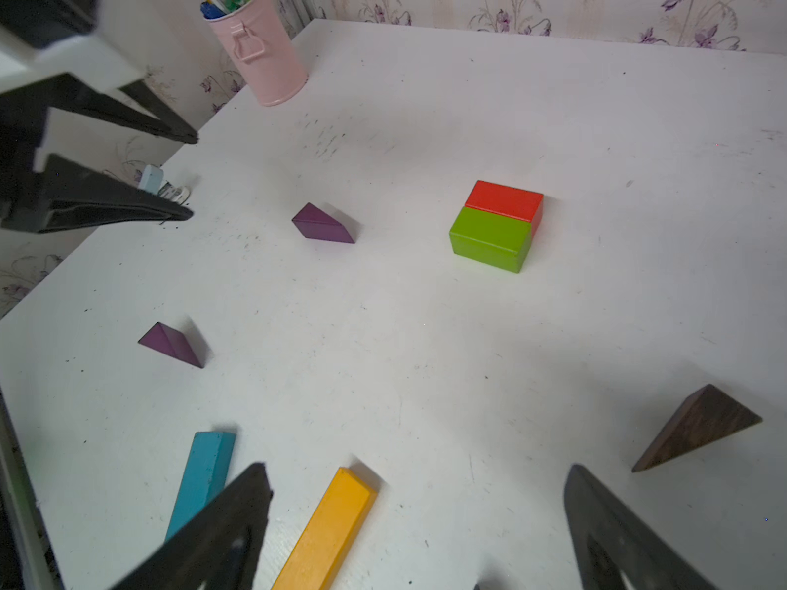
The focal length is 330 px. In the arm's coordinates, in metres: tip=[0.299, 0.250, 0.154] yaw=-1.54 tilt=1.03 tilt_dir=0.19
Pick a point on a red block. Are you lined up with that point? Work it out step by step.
Red block: pixel (501, 200)
Where the gripper would land if lowered straight down: (469, 499)
Gap right in the image ≈ 0.048 m
Gap up in the image ≈ 0.203 m
Image right, in the arm's axes = (cos(yaw), sin(yaw)) = (cos(-1.54), sin(-1.54)) = (0.031, -1.000)
Image up, in the arm's axes = (-sin(yaw), cos(yaw)) = (1.000, 0.031)
Move = gap right × image right + gap up × image up = 0.048 × (0.031, -1.000) + 0.203 × (1.000, 0.031) = (0.204, -0.042) m
Goal = tip + move = (0.299, 0.250) + (0.204, -0.042) = (0.503, 0.208) m
Distance to move = √(0.204² + (-0.042)²) = 0.208 m
Lined up (within 0.02 m)? 0.208 ≥ 0.02, so no
